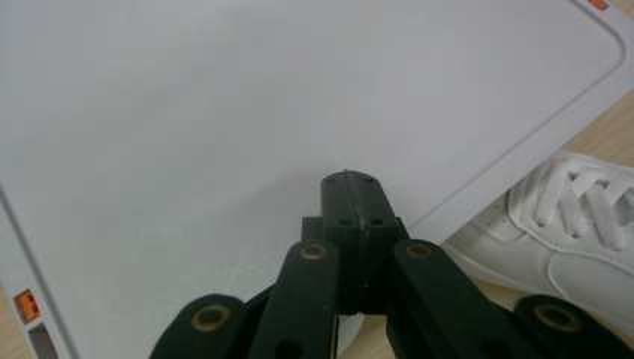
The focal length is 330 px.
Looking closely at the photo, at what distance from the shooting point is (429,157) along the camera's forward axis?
0.394ft

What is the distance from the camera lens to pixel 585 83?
125mm

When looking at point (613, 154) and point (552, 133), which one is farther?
point (613, 154)

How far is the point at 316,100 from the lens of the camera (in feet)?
0.430

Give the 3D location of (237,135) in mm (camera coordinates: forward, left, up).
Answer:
(128, 32, 18)

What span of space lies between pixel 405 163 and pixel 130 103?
0.374 ft

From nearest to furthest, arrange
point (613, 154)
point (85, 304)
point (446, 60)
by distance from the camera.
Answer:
point (85, 304) < point (446, 60) < point (613, 154)

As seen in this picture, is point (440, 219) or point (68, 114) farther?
point (68, 114)

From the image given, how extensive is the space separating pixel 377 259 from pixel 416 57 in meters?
0.095

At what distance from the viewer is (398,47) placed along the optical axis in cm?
13.6

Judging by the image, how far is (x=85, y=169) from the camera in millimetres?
125

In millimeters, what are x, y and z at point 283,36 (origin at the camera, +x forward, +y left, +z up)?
(141, 15, 63)

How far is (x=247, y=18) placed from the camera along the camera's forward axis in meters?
0.145

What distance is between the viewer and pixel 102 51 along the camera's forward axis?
0.468 ft

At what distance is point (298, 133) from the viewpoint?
0.418 ft

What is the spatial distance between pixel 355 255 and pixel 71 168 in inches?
4.62

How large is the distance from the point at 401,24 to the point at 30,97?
0.161 m
